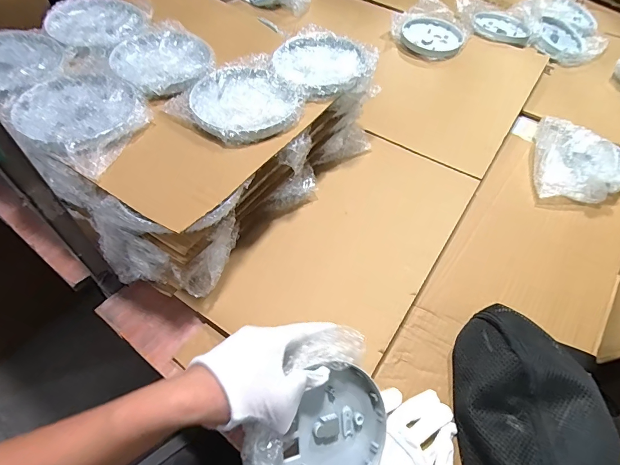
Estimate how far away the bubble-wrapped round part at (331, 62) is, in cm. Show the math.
Opposite edges: (270, 62), (377, 62)
True size ≈ 15.6 cm
Size in pixels = 377 − 270 = 107 px
Focal length ≈ 360 px
Distance from the camera = focal length × true size ÷ size in pixels = 360 × 15.6 ÷ 107 = 52.5 cm
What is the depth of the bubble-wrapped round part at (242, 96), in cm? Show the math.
Opposite edges: (163, 107), (304, 106)
True size ≈ 18.5 cm
Size in pixels = √((304 − 163)² + (107 − 106)²) = 141 px
Distance from the camera = focal length × true size ÷ size in pixels = 360 × 18.5 ÷ 141 = 47.2 cm
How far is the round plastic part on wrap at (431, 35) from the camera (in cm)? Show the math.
Opposite edges: (400, 30), (463, 45)
True size ≈ 14.4 cm
Size in pixels = √((463 − 400)² + (45 − 30)²) = 65 px
Distance from the camera = focal length × true size ÷ size in pixels = 360 × 14.4 ÷ 65 = 79.8 cm
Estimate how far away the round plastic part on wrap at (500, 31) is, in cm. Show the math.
Opposite edges: (471, 20), (530, 33)
True size ≈ 14.5 cm
Size in pixels = √((530 − 471)² + (33 − 20)²) = 60 px
Distance from the camera = focal length × true size ÷ size in pixels = 360 × 14.5 ÷ 60 = 87.0 cm
